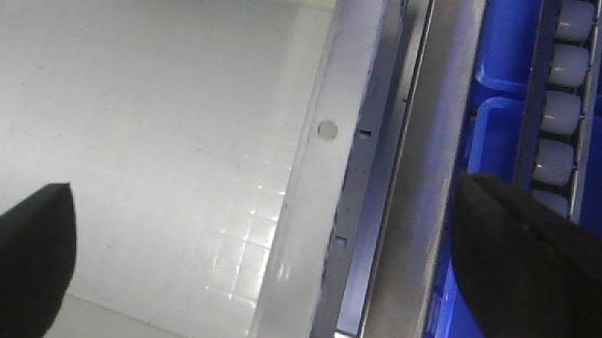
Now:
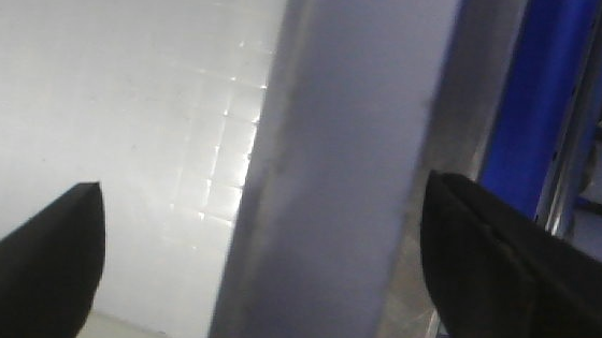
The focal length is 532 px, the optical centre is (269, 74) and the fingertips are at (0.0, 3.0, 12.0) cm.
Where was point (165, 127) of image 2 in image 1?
[220, 173]
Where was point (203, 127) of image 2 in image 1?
[250, 172]
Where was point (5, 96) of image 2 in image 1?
[103, 152]
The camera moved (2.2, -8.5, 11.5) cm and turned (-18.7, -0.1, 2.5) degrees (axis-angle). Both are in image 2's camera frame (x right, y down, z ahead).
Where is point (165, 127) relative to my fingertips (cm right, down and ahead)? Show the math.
In image 1: (220, 173)
Lens distortion: small
Corrected for the turn = (220, 173) rotated by (18.7, 0.1, -2.5) degrees = (222, 0)
Parallax in y = 0 - 127 = -127 px
Pixels from centre = 0 - 74 = -74 px
Depth = (focal length · move down - pixels from centre · move ahead) / parallax = (532 · (-8.5) - (-74) · 11.5) / (-127) = (-4522 - (-851)) / (-127) = -3671 / (-127) = 28.9 cm
Right of the camera = (x - centre x) · depth / focal length = (165 - 269) · 28.9 / 532 = -5.6 cm
Down from the camera = (y - centre y) · depth / focal length = (127 - 74) · 28.9 / 532 = 2.9 cm
Offset = (right, down, depth) - fingertips = (-5.6, 2.9, 28.9) - (0.0, 3.0, 12.0) = (-5.6, -0.1, 16.9) cm
Between the fingers? no
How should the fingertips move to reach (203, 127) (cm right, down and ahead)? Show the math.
In image 1: (250, 172)
Lens distortion: small
Corrected for the turn = (250, 172) rotated by (18.7, 0.1, -2.5) degrees = (252, -2)
Parallax in y = -2 - 127 = -129 px
Pixels from centre = -2 - 74 = -76 px
Depth = (focal length · move down - pixels from centre · move ahead) / parallax = (532 · (-8.5) - (-76) · 11.5) / (-129) = (-4522 - (-874)) / (-129) = -3648 / (-129) = 28.3 cm
Right of the camera = (x - centre x) · depth / focal length = (203 - 269) · 28.3 / 532 = -3.5 cm
Down from the camera = (y - centre y) · depth / focal length = (127 - 74) · 28.3 / 532 = 2.8 cm
Offset = (right, down, depth) - fingertips = (-3.5, 2.8, 28.3) - (0.0, 3.0, 12.0) = (-3.5, -0.2, 16.3) cm
Between the fingers? no
